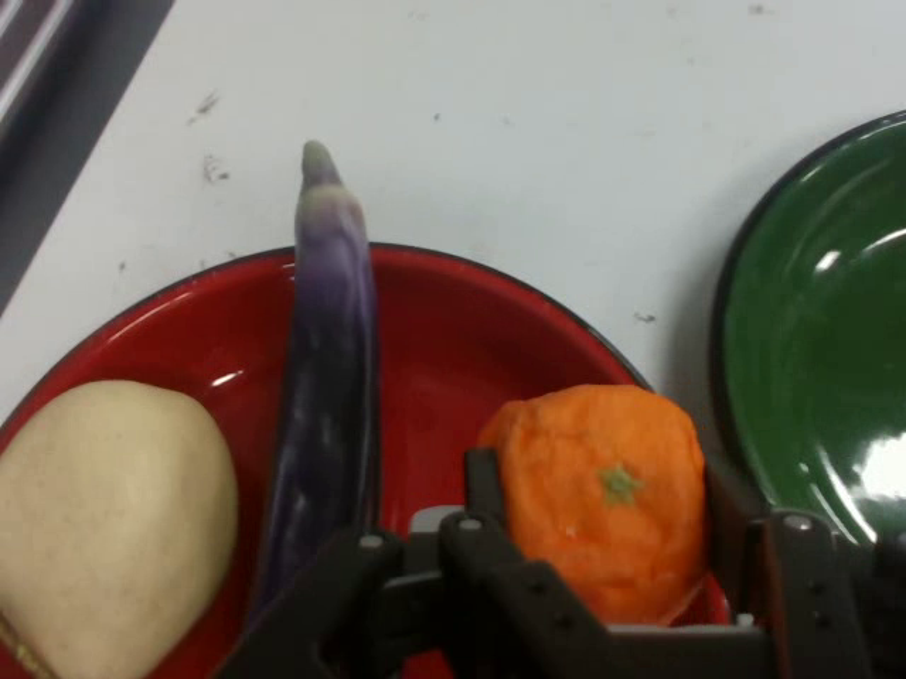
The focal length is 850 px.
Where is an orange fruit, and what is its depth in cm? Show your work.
Location: (602, 494)
Endpoints: (506, 508), (704, 502)
Size in pixels = sqrt((704 - 506)^2 + (508 - 502)^2) = 198 px
Actual size: about 3.7 cm
Depth = focal length * actual size / size in pixels = 850 * 3.7 / 198 = 15.9 cm
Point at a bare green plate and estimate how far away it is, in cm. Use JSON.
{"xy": [820, 354], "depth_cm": 30.2}
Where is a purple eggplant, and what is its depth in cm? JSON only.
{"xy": [333, 354], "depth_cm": 26.2}
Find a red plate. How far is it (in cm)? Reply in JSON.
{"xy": [467, 327], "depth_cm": 30.0}
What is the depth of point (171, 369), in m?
0.307
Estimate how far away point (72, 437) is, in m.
0.243
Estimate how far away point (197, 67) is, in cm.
38.8
